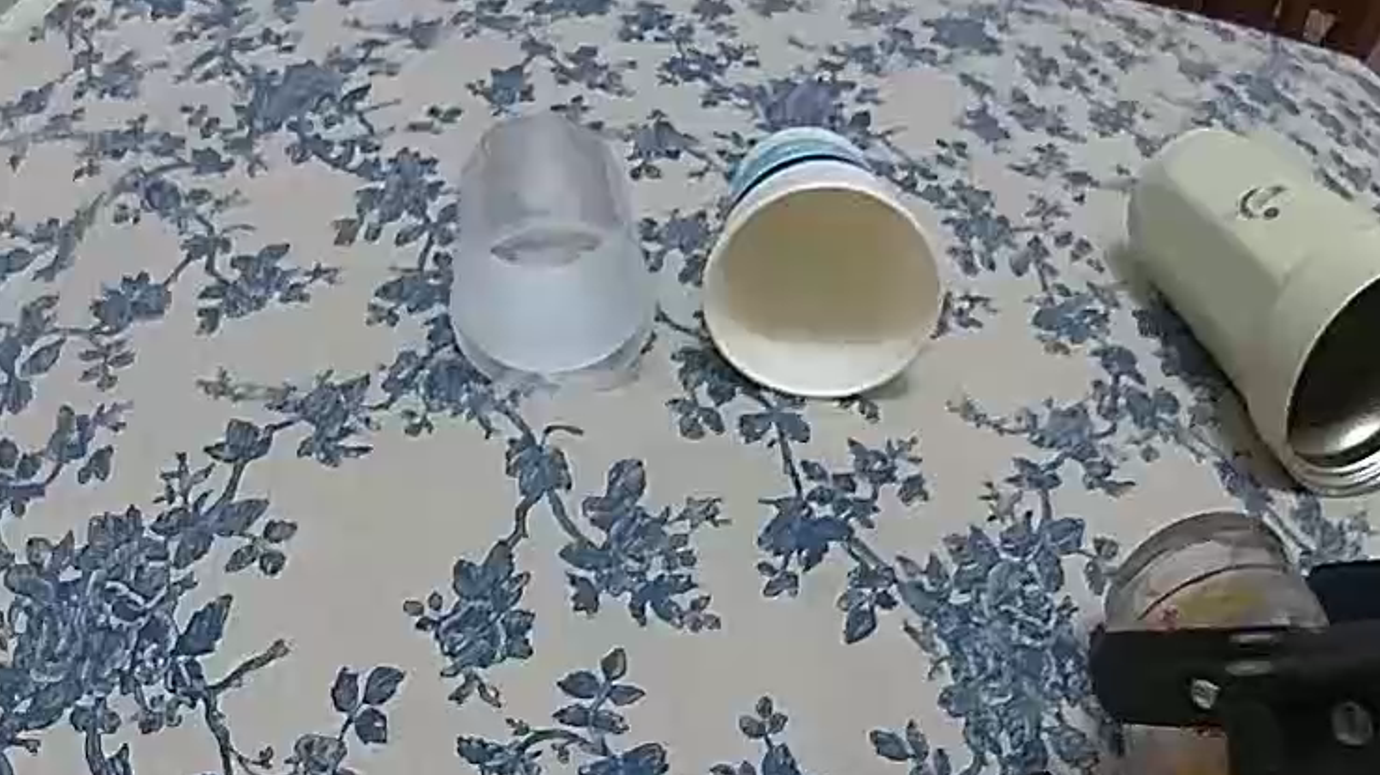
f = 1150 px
Q1. what depth is the paper cup seen at 828,275 at
A1. 33.2 cm.

Q2. Checking: how far is the translucent plastic cup seen at 548,275 from the paper cup seen at 828,275?
A2. 8.4 cm.

Q3. For my lab report, what is the width of the translucent plastic cup seen at 548,275?
A3. 5.4 cm.

Q4. Tell me the distance from the viewpoint to the translucent plastic cup seen at 548,275.
A4. 33.0 cm.

